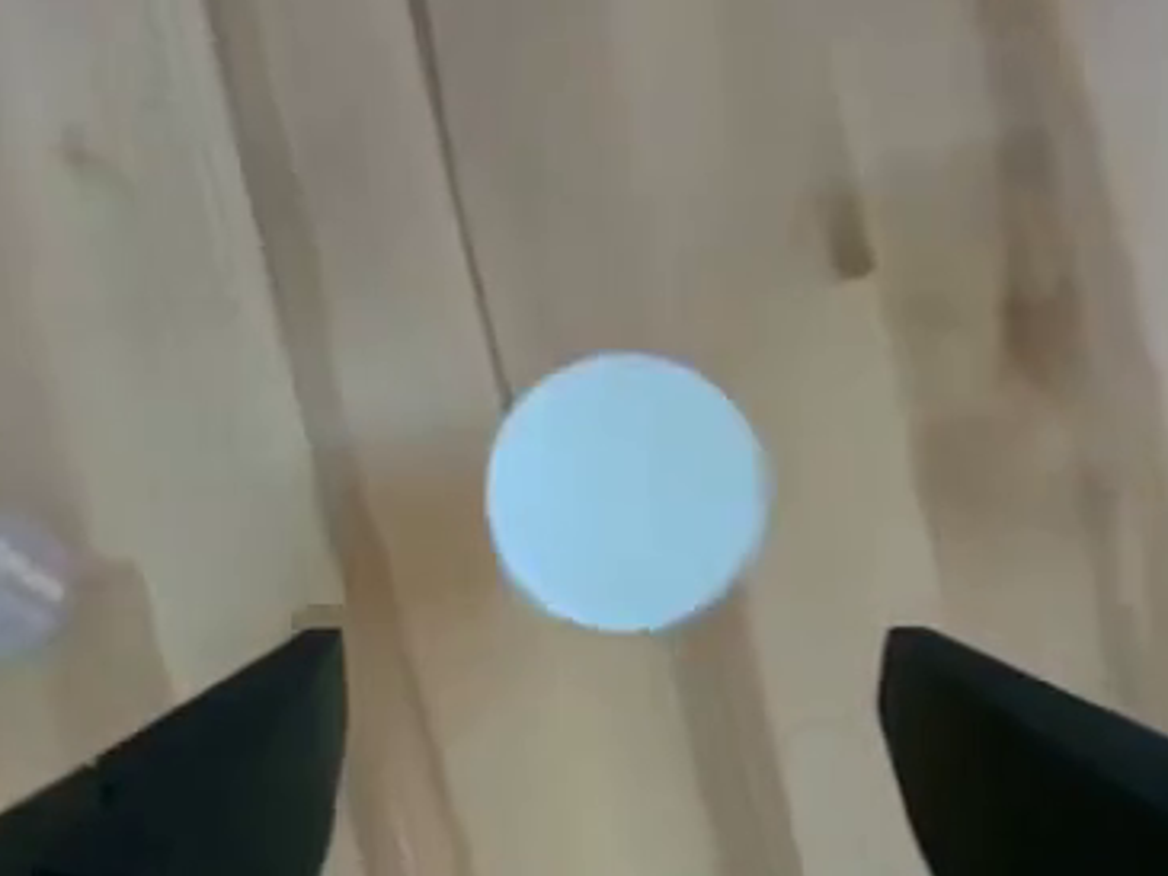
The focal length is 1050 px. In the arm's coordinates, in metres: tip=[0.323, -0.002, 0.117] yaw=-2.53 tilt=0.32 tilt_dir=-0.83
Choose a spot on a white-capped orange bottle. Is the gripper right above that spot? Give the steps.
White-capped orange bottle: at (622, 487)
Where the gripper would land: (620, 608)
Offset right in the image ≈ 0.000 m
Offset up in the image ≈ 0.019 m
Image right, in the arm's axes = (cos(yaw), sin(yaw)) = (cos(-2.53), sin(-2.53)) = (-0.819, -0.574)
Image up, in the arm's axes = (-sin(yaw), cos(yaw)) = (0.574, -0.819)
Move = offset right × image right + offset up × image up = 0.000 × (-0.819, -0.574) + 0.019 × (0.574, -0.819) = (0.011, -0.016) m
New position = tip + move = (0.323, -0.002) + (0.011, -0.016) = (0.334, -0.018) m
Length of the move = √(0.011² + (-0.016)²) = 0.019 m
Lined up (within 0.02 m)? 0.019 < 0.02, so yes
